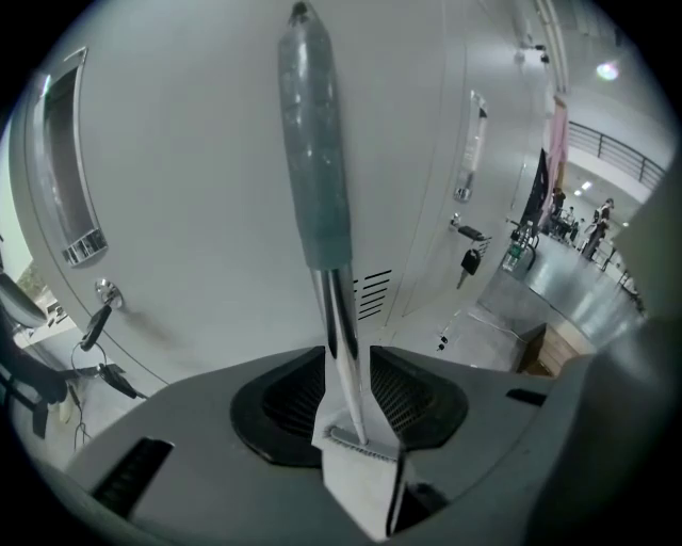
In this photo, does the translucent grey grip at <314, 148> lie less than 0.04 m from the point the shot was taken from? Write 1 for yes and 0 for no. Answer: 0
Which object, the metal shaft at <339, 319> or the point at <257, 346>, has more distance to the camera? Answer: the point at <257, 346>
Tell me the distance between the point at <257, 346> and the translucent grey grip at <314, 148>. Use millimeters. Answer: approximately 137 mm
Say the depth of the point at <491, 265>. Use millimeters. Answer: approximately 380 mm
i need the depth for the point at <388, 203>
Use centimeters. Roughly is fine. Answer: approximately 9 cm
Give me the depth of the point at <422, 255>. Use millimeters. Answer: approximately 147 mm
